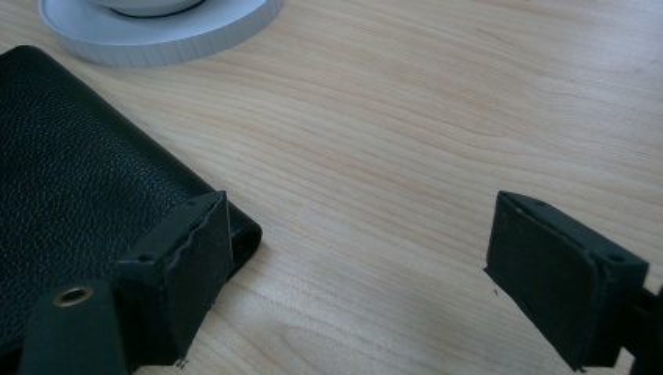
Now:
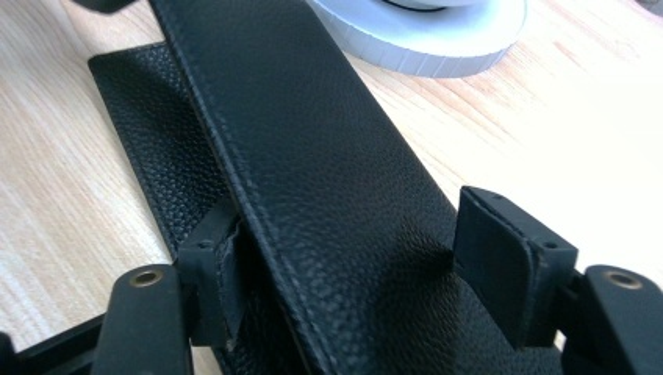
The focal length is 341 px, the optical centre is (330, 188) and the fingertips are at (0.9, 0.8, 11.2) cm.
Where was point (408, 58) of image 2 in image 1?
[165, 51]
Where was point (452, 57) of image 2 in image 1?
[199, 34]
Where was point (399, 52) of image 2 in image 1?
[155, 49]
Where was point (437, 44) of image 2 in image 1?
[187, 30]
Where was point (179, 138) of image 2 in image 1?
out of view
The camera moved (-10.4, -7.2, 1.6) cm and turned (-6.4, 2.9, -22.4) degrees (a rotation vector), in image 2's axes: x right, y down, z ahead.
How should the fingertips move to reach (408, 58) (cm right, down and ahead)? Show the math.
Same point in image 1: (165, 51)
Lens distortion: small
Corrected for the turn = (165, 51) rotated by (6.4, -2.9, 22.4) degrees = (211, -61)
Disparity in x = 211 - 408 = -197 px
Pixels from centre = 211 - 330 = -119 px
Depth = (focal length * move right - pixels from centre * move ahead) / disparity = (341 * (-10.4) - (-119) * 1.6) / (-197) = (-3546.4 - (-190.4)) / (-197) = -3356 / (-197) = 17.0 cm
Right of the camera = (x - centre x) * depth / focal length = (408 - 330) * 17.0 / 341 = 3.9 cm
Down from the camera = (y - centre y) * depth / focal length = (58 - 188) * 17.0 / 341 = -6.5 cm
From the fingertips = (right, down, depth) - fingertips = (3.9, -6.5, 17.0) - (0.9, 0.8, 11.2) = (3.0, -7.3, 5.8) cm
Would closing now pinch that exact spot? no
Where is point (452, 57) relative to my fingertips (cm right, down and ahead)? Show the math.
Same point in image 1: (199, 34)
Lens distortion: small
Corrected for the turn = (199, 34) rotated by (6.4, -2.9, 22.4) degrees = (252, -63)
Disparity in x = 252 - 452 = -200 px
Pixels from centre = 252 - 330 = -78 px
Depth = (focal length * move right - pixels from centre * move ahead) / disparity = (341 * (-10.4) - (-78) * 1.6) / (-200) = (-3546.4 - (-124.8)) / (-200) = -3421.6 / (-200) = 17.1 cm
Right of the camera ~ 6.2 cm
Down from the camera ~ -6.7 cm
From the fingertips = (right, down, depth) - fingertips = (6.2, -6.7, 17.1) - (0.9, 0.8, 11.2) = (5.3, -7.5, 5.9) cm
Would closing now pinch that exact spot? no
